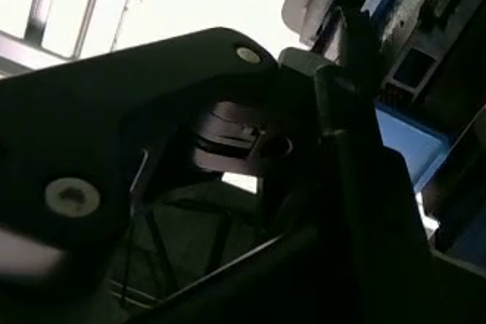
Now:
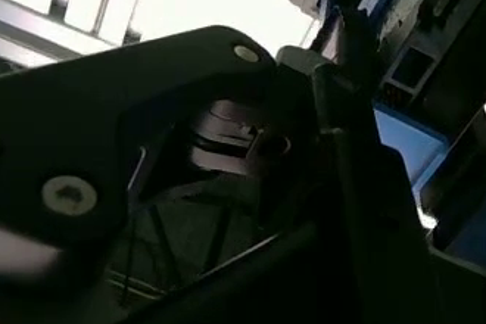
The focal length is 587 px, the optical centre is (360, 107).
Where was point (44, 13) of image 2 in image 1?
[20, 38]
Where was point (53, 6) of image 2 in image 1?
[30, 30]
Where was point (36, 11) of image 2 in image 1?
[11, 35]
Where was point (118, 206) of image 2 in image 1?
on the gripper
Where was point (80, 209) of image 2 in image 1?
on the gripper
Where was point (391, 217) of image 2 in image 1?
on the gripper
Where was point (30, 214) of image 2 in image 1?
on the gripper
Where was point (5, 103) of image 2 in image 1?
on the gripper
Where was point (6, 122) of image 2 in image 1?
on the gripper
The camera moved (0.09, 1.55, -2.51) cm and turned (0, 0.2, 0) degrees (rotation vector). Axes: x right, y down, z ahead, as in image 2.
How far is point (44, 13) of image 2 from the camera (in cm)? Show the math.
Same point in image 1: (20, 38)
Lens distortion: too large to triangulate
Depth by eye ~ 30.9 cm
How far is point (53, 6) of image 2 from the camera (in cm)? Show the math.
Same point in image 1: (30, 30)
Lens distortion: small
Corrected for the turn = (30, 30) rotated by (0, -0.2, 0) degrees = (27, 30)
Disparity in x = 27 - 53 = -26 px
Pixels from centre = 27 - 360 = -333 px
Depth = (focal length * move right - pixels from centre * move ahead) / disparity = (587 * 0.09 - (-333) * (-2.51)) / (-26) = (52.83 - 835.83) / (-26) = -783 / (-26) = 30.1 cm
